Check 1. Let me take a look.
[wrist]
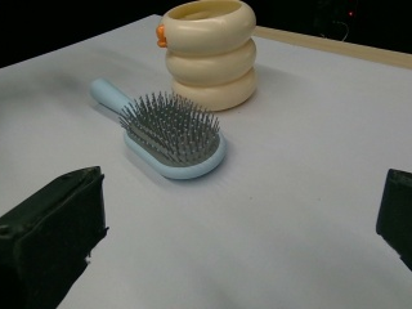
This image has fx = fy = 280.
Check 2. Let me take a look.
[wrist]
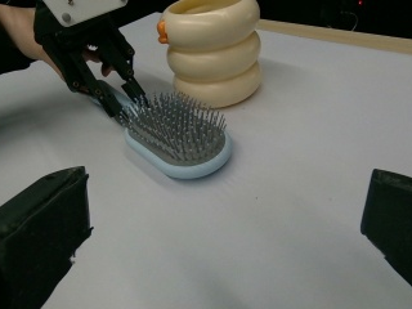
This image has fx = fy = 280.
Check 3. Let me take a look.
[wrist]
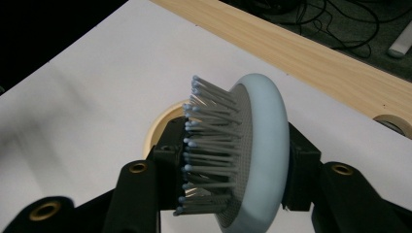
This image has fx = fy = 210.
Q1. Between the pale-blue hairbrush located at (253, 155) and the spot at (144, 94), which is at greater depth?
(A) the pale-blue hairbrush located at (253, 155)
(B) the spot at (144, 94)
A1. (B)

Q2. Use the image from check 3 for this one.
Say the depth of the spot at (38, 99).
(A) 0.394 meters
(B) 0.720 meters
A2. (A)

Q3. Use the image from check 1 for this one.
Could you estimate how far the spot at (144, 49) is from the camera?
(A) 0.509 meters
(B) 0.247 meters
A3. (A)

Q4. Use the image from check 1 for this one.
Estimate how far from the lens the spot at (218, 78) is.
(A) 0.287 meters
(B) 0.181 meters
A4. (A)

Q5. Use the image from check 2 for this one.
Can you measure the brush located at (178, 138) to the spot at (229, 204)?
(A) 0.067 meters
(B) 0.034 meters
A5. (A)

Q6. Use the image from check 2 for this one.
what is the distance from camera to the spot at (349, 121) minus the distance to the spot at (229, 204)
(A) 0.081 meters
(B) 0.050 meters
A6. (B)

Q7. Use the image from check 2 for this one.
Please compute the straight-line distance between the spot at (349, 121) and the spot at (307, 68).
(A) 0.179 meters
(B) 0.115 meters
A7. (B)

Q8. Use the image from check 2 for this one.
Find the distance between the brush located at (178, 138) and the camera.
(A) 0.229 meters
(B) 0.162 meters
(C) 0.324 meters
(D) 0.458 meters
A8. (A)

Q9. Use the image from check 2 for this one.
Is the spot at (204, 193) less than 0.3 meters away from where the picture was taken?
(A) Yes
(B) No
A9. (A)

